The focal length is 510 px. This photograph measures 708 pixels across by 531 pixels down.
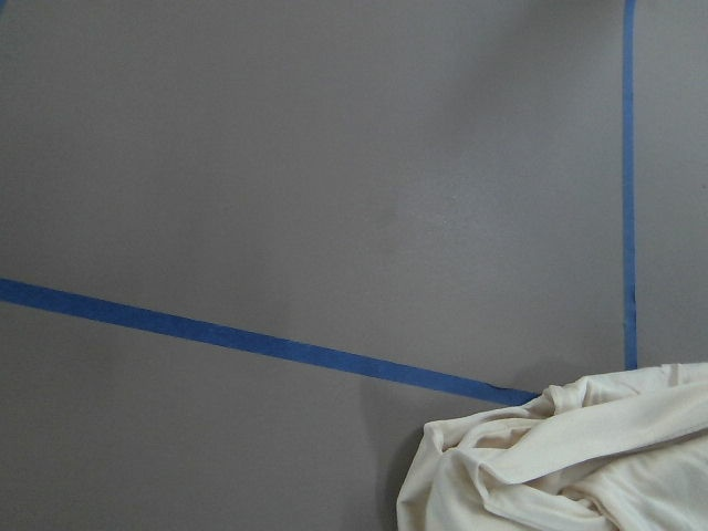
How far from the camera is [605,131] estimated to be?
36.9 centimetres

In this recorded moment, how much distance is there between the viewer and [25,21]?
0.840 feet

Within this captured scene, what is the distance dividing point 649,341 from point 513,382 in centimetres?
11.0

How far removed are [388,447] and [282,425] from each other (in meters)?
0.056

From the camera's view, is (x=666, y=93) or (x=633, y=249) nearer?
(x=633, y=249)

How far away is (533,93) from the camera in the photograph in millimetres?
356

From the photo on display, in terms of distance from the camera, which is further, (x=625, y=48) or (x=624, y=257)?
(x=625, y=48)

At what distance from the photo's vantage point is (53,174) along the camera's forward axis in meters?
0.243

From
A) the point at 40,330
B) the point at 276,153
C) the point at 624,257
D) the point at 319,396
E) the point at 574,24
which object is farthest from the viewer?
the point at 574,24

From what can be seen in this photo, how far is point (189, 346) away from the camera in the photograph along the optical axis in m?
0.245

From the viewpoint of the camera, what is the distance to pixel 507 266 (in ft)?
1.030

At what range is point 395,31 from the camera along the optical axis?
330 mm

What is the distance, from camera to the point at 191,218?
0.259 metres

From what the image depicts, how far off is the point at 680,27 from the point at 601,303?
0.889 ft

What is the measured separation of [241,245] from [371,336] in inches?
3.28

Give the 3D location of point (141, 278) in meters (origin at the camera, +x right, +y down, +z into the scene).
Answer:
(-0.101, 0.005, 0.245)

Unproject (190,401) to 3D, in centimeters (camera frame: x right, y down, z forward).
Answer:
(-7.6, 6.2, 23.9)

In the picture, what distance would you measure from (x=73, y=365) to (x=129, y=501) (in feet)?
0.210

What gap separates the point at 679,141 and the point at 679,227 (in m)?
0.073

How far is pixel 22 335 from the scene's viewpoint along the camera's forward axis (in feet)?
0.733

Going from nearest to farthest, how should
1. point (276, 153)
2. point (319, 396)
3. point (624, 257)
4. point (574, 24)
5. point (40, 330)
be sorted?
1. point (40, 330)
2. point (319, 396)
3. point (276, 153)
4. point (624, 257)
5. point (574, 24)

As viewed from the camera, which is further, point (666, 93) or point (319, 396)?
point (666, 93)

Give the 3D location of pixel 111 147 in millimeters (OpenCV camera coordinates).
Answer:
(-121, -60, 255)
